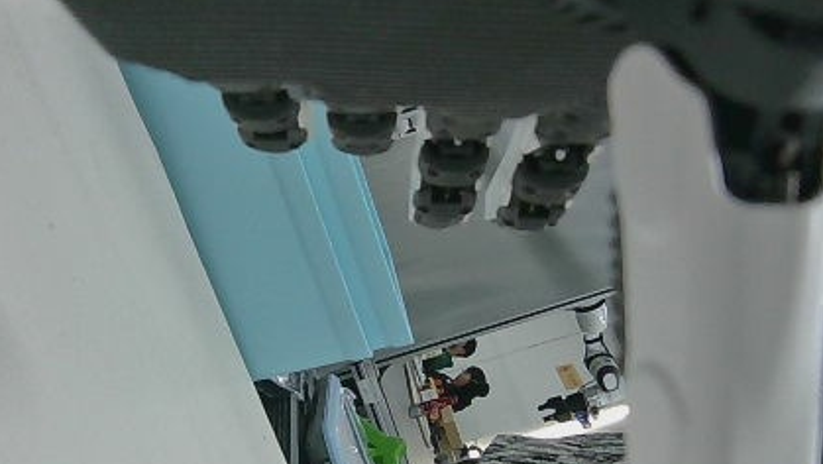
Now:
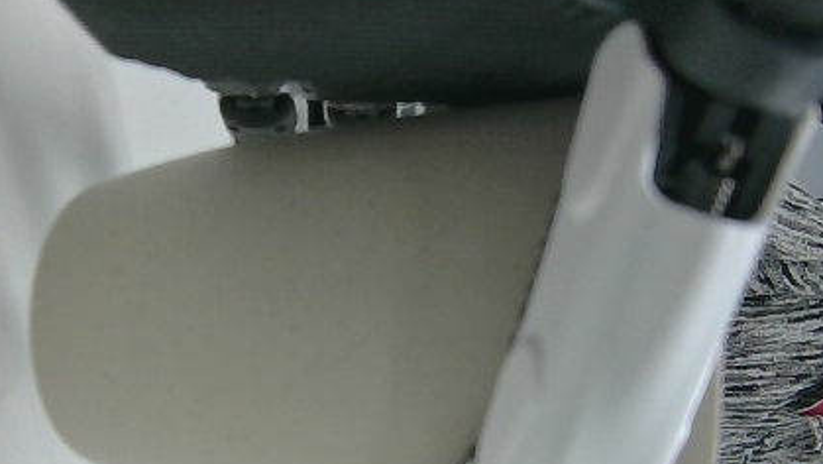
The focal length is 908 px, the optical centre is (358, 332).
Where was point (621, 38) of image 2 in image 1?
on the gripper
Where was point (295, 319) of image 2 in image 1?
out of view
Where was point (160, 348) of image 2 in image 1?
out of view
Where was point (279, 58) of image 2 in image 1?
on the gripper
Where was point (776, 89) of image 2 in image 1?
on the gripper
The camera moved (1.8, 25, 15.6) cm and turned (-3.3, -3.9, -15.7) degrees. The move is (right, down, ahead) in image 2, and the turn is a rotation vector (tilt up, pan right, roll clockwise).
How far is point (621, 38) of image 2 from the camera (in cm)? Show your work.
Match in image 1: it moves with the camera, so can't triangulate
Depth ≈ 7.8 cm
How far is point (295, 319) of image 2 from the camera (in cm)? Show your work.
Match in image 1: out of view, so can't triangulate
Depth ≈ 12.3 cm
